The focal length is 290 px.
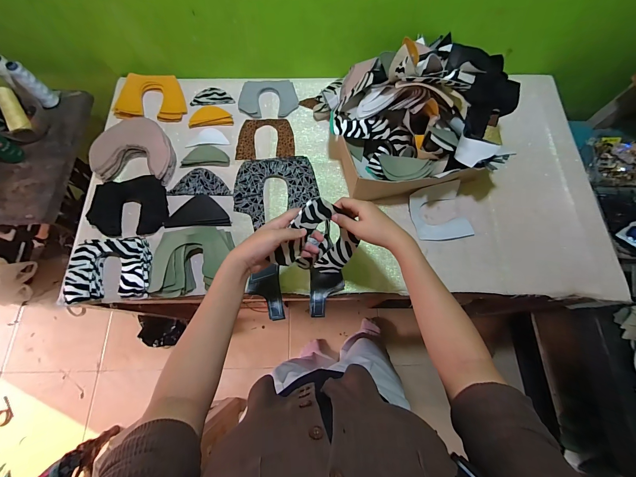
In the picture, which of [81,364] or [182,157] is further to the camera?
[81,364]

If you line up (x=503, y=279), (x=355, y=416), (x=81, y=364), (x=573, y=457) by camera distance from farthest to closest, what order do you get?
(x=81, y=364), (x=573, y=457), (x=503, y=279), (x=355, y=416)

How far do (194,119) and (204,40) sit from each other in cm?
18.6

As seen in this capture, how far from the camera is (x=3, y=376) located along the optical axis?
1.185 m

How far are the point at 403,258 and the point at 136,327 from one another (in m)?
1.395

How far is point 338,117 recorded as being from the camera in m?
0.638

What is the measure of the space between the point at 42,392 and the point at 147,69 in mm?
1346

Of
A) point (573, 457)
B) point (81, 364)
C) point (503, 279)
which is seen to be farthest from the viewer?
point (81, 364)

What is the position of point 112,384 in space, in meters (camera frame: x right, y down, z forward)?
(-0.884, 0.628, 1.243)

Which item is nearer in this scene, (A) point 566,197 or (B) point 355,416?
(B) point 355,416

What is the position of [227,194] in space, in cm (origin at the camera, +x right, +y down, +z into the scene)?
(-21.3, -10.4, 68.6)

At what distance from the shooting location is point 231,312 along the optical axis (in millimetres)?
401

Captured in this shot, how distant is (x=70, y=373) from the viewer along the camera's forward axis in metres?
1.197

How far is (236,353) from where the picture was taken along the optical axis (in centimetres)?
119.9

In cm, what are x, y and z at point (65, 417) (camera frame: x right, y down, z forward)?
(-102.8, 72.7, 117.9)

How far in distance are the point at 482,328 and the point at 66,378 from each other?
1.721 metres

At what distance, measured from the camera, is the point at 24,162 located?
2.352 ft

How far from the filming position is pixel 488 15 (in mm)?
654

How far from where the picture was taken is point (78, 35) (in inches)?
27.38

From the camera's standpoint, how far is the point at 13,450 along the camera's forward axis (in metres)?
1.119

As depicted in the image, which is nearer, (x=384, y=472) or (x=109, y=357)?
(x=384, y=472)

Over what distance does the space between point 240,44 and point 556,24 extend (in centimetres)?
75.7

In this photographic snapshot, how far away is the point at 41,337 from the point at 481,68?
1.833 meters
